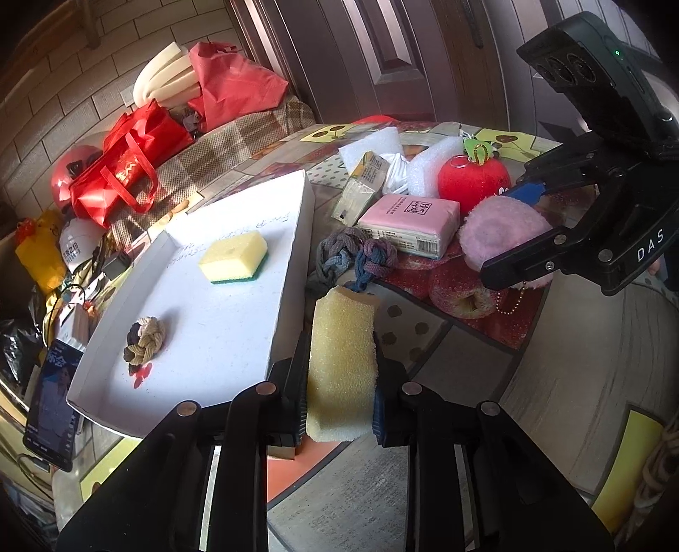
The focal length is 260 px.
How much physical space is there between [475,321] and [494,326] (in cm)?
1.4

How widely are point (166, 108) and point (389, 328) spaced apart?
0.957 meters

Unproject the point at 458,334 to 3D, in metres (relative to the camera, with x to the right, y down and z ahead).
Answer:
(0.075, 0.034, 0.146)

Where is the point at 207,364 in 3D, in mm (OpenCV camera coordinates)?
(-102, 68, 183)

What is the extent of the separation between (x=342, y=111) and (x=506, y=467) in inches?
40.02

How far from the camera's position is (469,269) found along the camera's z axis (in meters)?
0.177

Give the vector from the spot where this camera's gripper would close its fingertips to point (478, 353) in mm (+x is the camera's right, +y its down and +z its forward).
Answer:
(84, 9, 2)

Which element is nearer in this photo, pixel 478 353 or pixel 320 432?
pixel 320 432

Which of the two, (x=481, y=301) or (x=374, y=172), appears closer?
(x=481, y=301)

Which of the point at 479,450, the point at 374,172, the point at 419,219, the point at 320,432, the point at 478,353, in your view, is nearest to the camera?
the point at 479,450

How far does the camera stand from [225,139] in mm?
655

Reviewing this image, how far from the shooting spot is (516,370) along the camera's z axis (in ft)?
0.378

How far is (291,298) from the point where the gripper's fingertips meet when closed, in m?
0.054

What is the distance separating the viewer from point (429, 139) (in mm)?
388

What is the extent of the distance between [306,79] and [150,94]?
528 mm

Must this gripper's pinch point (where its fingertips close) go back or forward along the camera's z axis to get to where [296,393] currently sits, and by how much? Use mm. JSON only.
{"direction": "back", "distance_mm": 52}

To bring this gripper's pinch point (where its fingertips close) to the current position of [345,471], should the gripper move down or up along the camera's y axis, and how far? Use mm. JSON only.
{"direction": "down", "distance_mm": 65}

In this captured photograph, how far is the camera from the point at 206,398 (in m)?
0.158

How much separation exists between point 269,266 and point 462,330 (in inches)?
7.18

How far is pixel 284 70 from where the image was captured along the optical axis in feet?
2.315

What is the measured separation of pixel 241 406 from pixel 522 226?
164 millimetres

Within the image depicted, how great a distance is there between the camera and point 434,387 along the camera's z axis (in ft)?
0.422

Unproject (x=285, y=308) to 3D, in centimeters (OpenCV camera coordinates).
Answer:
(-3.1, 1.7, 15.6)

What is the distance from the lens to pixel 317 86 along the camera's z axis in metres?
0.722

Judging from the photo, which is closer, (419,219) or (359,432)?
(359,432)

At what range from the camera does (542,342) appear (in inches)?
4.65

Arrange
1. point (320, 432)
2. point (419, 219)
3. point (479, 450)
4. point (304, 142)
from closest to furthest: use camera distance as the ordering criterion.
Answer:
point (479, 450) → point (320, 432) → point (419, 219) → point (304, 142)
